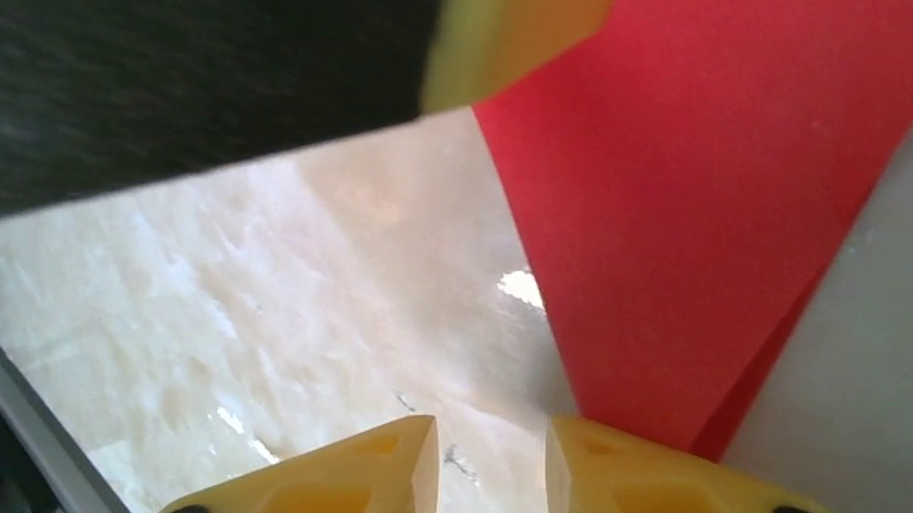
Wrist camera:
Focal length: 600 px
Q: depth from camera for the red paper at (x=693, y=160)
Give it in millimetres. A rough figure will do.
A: 80 mm
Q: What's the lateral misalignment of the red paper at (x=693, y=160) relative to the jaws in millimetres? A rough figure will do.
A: right 26 mm
